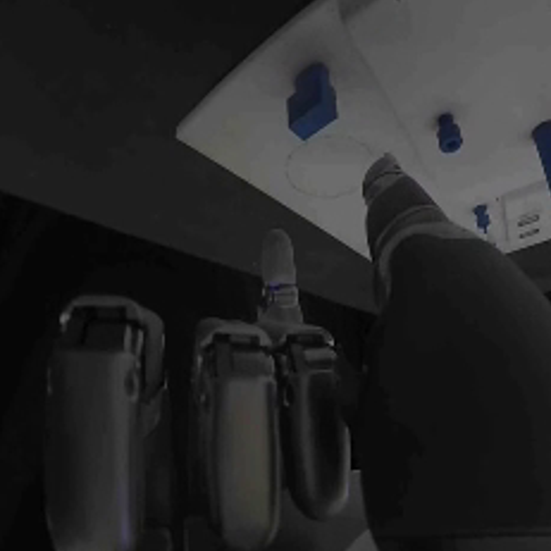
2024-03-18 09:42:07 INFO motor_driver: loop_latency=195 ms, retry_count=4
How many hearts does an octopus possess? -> An octopus possesses three hearts.
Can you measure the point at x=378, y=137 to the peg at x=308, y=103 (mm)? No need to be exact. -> 71 millimetres
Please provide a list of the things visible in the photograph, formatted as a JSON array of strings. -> ["robotic fingers", "white board", "blue block-like object", "small blue pegs"]
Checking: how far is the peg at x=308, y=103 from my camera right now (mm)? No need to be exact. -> 142 millimetres
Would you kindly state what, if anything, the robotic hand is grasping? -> The robotic hand does not appear to be grasping anything.
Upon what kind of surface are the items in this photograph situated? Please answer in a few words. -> A flat white board
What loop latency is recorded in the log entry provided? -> The recorded loop latency is 195 ms.
